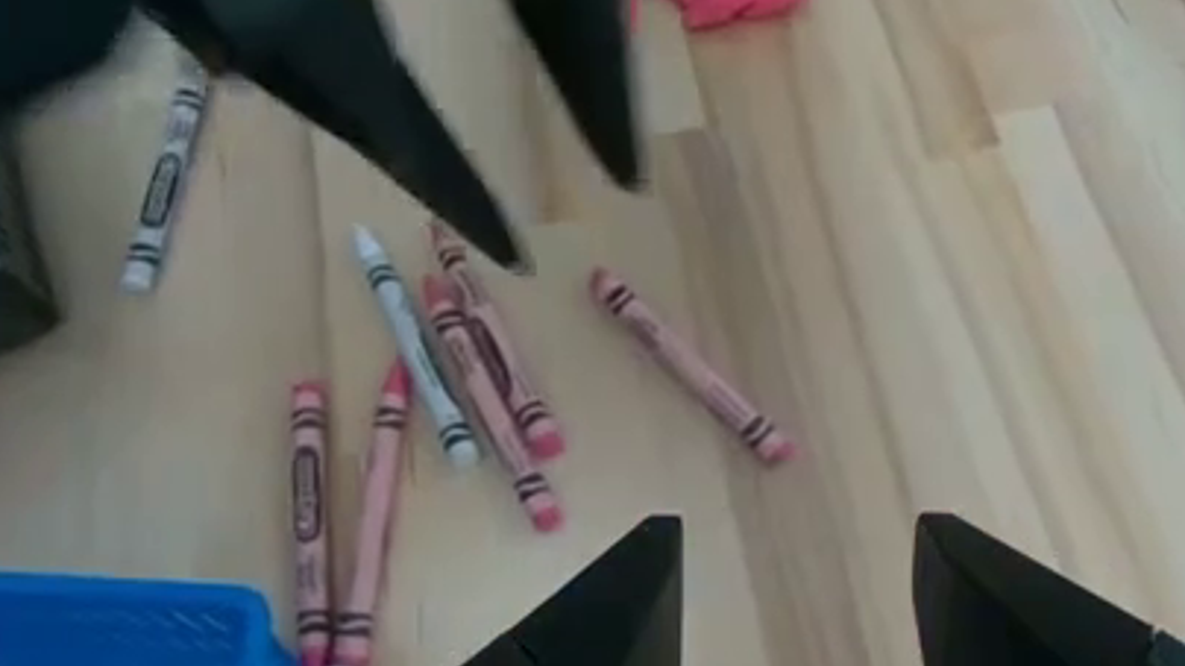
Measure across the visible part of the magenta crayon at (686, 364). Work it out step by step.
Physical size ≈ 8.3 cm
Edge pixels: (593, 275), (784, 458)
Size in the image = √((784 - 593)² + (458 - 275)²) = 265 px
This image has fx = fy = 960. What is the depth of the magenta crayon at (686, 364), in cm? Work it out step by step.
Depth = focal length · physical size / size in the image = 960 · 8.3 / 265 = 30.1 cm
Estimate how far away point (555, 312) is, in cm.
30.5
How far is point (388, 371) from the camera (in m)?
0.298
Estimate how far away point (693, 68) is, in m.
0.340
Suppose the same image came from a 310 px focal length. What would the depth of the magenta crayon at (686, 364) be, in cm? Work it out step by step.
Depth = focal length · physical size / size in the image = 310 · 8.3 / 265 = 9.7 cm
